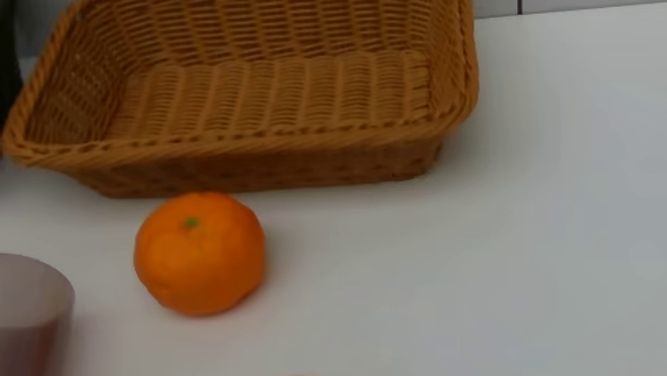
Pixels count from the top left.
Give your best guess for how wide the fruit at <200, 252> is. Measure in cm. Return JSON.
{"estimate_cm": 7}
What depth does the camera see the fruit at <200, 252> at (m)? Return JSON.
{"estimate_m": 0.44}
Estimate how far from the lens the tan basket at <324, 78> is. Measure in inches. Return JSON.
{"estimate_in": 23}
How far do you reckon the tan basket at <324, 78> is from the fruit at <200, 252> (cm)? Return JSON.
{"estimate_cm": 20}
